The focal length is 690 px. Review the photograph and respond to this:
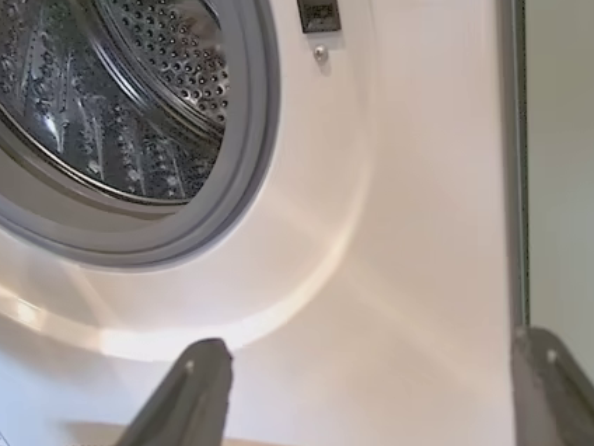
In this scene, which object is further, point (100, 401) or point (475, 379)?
point (100, 401)

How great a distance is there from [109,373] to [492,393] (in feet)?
1.05

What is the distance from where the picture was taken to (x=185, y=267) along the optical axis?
0.52 m

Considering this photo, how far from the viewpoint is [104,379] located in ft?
1.96

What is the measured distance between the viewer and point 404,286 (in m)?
0.42

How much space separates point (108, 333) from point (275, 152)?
0.793ft

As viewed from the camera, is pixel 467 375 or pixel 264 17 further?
pixel 467 375

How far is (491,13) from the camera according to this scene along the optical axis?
0.32m

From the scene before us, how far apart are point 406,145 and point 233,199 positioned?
0.14 meters

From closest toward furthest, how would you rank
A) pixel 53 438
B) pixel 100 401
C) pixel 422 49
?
1. pixel 422 49
2. pixel 100 401
3. pixel 53 438

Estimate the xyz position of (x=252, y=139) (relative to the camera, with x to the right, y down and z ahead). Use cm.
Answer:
(-2.6, -5.0, 43.0)

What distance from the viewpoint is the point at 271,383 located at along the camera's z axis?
52.1 centimetres

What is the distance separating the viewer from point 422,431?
487 mm

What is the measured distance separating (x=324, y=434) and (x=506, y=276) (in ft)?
0.71

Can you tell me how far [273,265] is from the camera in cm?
47.6

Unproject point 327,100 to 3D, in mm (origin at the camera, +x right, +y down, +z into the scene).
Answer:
(18, -69, 397)

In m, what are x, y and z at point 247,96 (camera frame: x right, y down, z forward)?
(-0.028, -0.074, 0.413)

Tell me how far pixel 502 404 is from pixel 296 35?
271mm

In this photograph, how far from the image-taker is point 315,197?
433 mm

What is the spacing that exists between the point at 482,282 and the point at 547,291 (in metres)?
0.04

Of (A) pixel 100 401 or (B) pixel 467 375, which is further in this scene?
(A) pixel 100 401

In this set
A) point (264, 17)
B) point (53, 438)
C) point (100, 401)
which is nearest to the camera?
point (264, 17)

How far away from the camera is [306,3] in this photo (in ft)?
1.22
